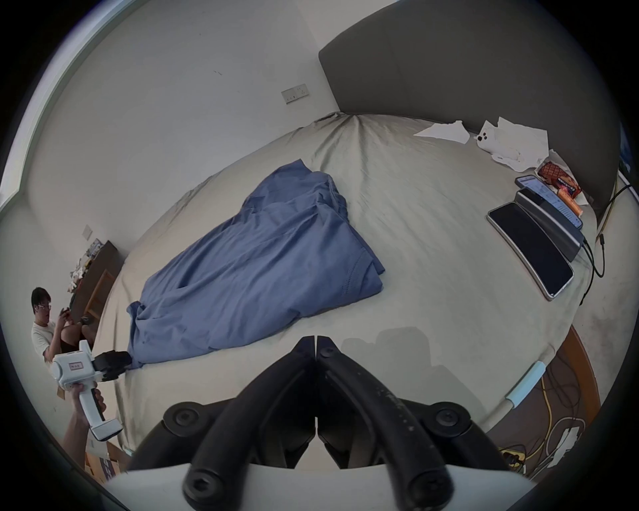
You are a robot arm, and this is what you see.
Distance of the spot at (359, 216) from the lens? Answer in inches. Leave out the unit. 11.7
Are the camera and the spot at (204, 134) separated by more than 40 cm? Yep
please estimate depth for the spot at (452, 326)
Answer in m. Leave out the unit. 0.149
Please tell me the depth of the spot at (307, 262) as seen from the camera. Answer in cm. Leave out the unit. 24.7
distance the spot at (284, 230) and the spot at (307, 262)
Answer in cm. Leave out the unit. 10.6
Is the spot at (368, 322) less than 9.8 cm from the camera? Nope
